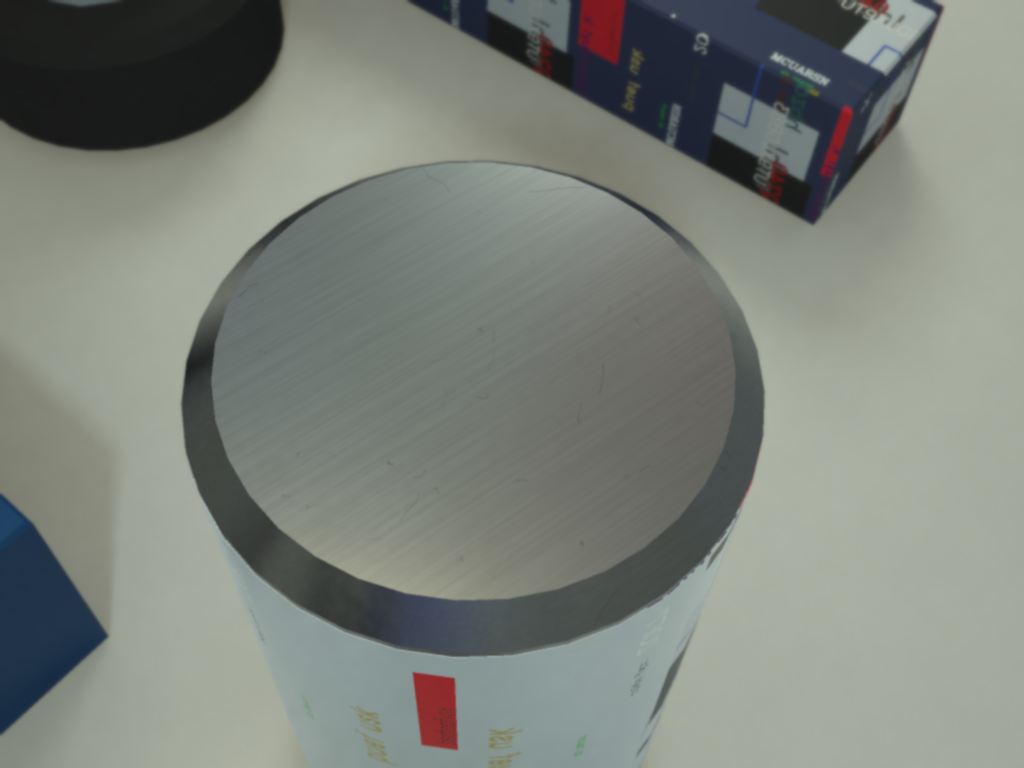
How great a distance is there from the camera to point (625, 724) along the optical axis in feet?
0.546

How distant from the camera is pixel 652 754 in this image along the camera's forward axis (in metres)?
0.238

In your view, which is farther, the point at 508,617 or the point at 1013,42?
the point at 1013,42

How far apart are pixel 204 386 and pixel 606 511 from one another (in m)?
0.046

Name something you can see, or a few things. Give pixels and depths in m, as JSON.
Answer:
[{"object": "can", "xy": [473, 463], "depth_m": 0.132}]

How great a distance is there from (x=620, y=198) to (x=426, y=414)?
39mm

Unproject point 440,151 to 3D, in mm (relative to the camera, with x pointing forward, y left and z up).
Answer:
(320, 18, 59)

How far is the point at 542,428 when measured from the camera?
13.5cm

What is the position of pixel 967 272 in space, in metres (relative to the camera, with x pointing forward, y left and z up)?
(0.303, -0.110, 0.027)

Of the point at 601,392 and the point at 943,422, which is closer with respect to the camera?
the point at 601,392

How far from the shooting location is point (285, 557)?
0.127 meters

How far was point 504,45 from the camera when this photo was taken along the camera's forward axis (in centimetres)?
33.5

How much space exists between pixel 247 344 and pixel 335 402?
0.042ft

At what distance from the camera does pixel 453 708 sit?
0.139 m

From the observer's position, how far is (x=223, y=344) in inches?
5.49

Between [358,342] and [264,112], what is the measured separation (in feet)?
0.665

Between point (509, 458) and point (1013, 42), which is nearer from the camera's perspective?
point (509, 458)

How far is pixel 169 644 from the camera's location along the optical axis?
24.8 cm
